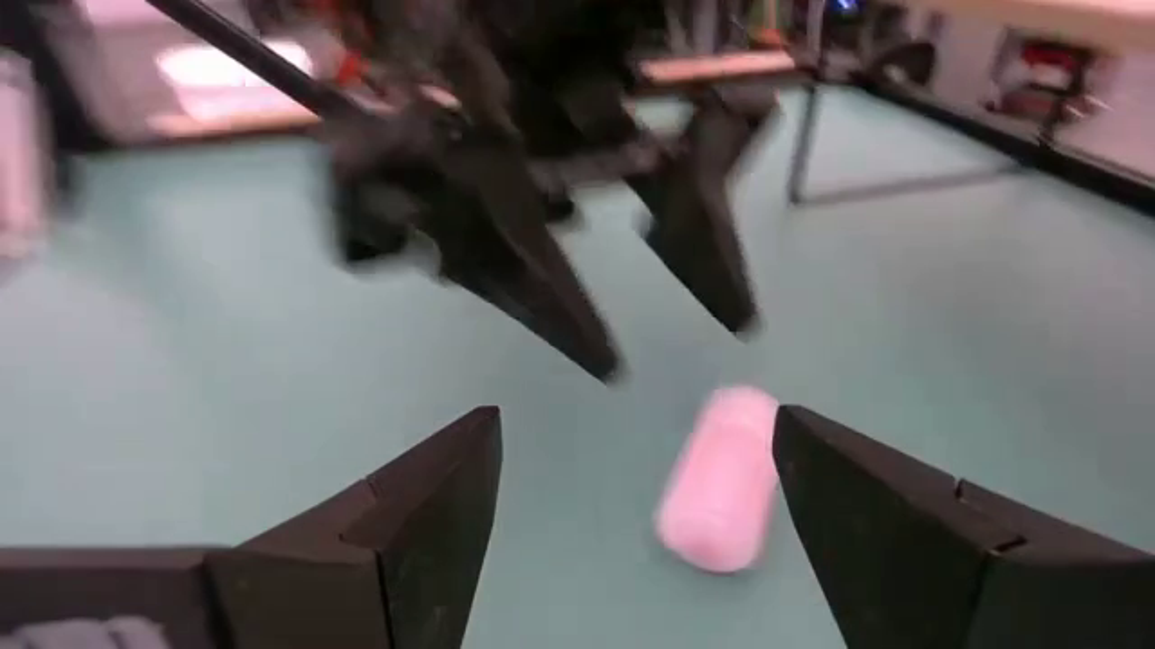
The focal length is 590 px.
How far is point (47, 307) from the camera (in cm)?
33.5
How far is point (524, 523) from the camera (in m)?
0.213
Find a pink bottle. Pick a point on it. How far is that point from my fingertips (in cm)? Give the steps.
Where the fingertips would meet: pixel (637, 426), depth ≈ 10.9 cm
Pink bottle: pixel (711, 516), depth ≈ 18.1 cm
Forward = object depth − fingertip depth = 18.1 − 10.9 = 7.2 cm
Right of the fingertips ≈ 3.0 cm
Down from the fingertips ≈ 4.0 cm
Distance = √(forward² + right² + down²) = √(7.2² + 3.0² + 4.0²) = 8.8 cm
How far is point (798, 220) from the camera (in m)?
0.390
